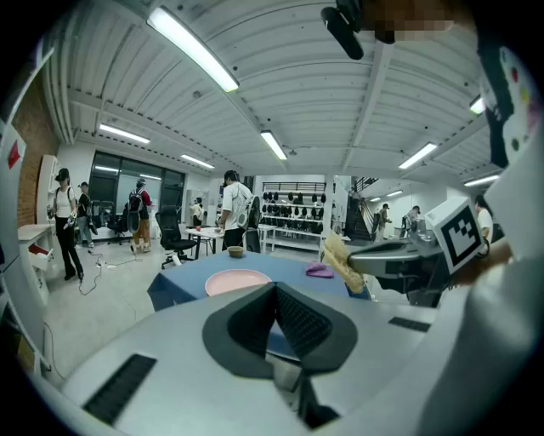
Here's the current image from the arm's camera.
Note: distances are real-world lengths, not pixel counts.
Tell me how far it is between the spot at [166, 174] and the spot at [197, 145]. Answer: 2.1 m.
Which one's nearer, the spot at [197, 145] or the plate at [238, 280]? Answer: The plate at [238, 280].
Tell me how far into the scene the spot at [365, 140] sits, measured from the camera. Answer: 2.1 m.
What's the distance from my viewpoint to the spot at [381, 203]? Answer: 4.2 m.
Along the viewing direction, how far away is the spot at [209, 183]? Answer: 5.0 m.
What is the range offset of the spot at [206, 177] behind the spot at [166, 174]? Answer: 1.2 m.
If I'm looking through this camera, how far away is the spot at [282, 152]? Answer: 2.6 m.
